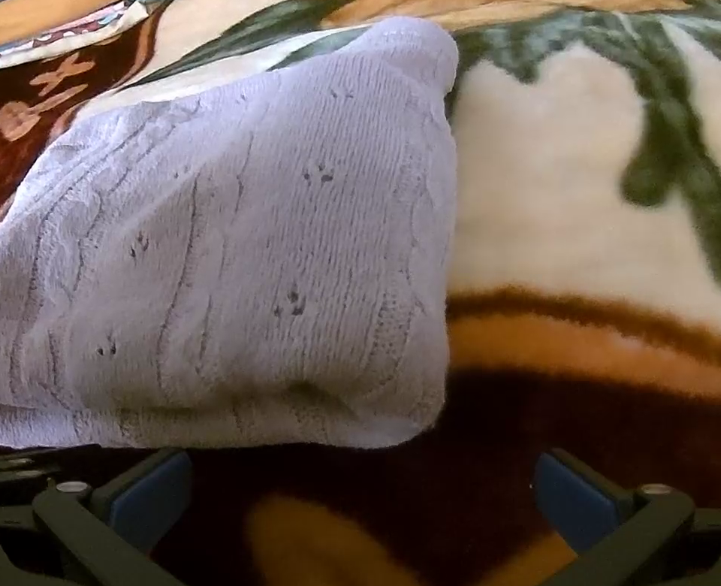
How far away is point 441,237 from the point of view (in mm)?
182

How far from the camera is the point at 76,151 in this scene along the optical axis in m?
0.27

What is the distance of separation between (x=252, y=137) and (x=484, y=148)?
0.379 ft

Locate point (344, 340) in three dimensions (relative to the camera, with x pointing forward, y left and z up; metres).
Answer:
(0.150, 0.004, -0.013)

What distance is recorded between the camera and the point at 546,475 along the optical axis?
11.9cm

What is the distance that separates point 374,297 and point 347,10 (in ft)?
1.63

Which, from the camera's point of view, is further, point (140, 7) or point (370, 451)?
point (140, 7)

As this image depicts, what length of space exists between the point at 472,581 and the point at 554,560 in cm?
2.6

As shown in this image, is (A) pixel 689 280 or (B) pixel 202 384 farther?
(A) pixel 689 280

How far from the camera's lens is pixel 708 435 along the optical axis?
0.17 meters

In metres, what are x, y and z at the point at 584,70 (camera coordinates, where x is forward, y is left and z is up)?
(0.301, -0.134, 0.136)

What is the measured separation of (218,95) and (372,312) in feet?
0.61

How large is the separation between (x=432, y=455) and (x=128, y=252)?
13.7 centimetres

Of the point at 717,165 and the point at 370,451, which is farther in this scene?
the point at 717,165

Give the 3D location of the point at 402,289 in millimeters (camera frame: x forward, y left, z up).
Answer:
(160, -12, 1)

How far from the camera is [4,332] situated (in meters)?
0.19

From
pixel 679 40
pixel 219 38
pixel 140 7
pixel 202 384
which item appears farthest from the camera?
pixel 140 7

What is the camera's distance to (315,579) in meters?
0.16

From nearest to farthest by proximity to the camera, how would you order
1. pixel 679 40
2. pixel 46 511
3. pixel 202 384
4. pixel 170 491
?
pixel 46 511 → pixel 170 491 → pixel 202 384 → pixel 679 40

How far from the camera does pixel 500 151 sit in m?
0.26

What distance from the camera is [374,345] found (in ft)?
0.50

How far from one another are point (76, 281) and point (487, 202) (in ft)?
0.58

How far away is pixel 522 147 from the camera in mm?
262
